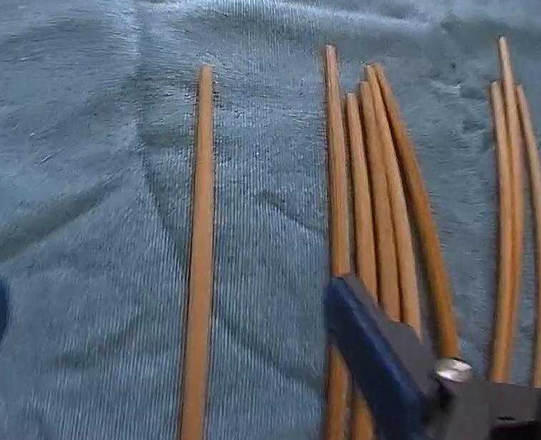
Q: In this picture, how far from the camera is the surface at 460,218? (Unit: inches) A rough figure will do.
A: Roughly 7 inches
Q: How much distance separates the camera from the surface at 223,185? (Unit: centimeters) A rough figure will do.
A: Roughly 16 centimeters
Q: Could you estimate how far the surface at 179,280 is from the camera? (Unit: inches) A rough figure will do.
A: Roughly 6 inches
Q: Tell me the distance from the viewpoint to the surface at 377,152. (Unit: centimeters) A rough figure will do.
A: Roughly 18 centimeters
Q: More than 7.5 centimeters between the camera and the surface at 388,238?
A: Yes
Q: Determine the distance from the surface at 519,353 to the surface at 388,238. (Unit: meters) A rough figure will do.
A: Roughly 0.09 meters
